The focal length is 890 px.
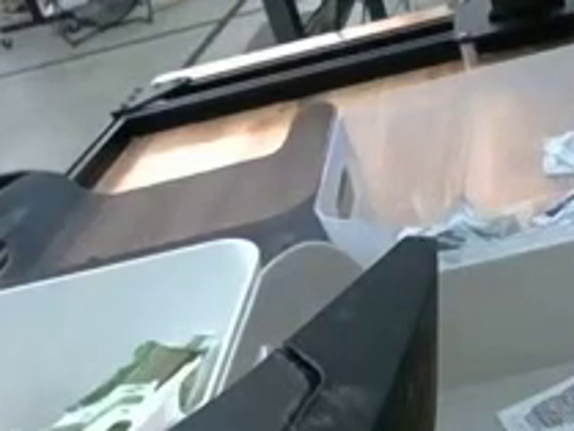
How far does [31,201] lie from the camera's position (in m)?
0.542

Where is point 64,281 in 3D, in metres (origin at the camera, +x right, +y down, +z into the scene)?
(-0.095, 0.028, 0.418)

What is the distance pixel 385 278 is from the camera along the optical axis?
0.302 feet

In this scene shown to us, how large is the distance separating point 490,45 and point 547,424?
0.481 metres

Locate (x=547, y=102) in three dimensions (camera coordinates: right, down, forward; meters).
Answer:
(0.185, -0.079, 0.608)

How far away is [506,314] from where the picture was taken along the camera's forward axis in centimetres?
35.8

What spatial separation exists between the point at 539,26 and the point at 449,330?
0.439m

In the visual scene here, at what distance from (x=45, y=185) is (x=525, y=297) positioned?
0.315m

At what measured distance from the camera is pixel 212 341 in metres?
0.386

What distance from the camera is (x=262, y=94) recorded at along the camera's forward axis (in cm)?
84.8

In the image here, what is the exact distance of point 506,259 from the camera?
35.0 cm

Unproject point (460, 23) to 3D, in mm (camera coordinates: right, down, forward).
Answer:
(154, -170, 767)

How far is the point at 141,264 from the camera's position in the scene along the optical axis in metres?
0.406

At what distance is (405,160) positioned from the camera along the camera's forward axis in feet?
2.002

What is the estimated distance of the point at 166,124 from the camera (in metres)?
0.883
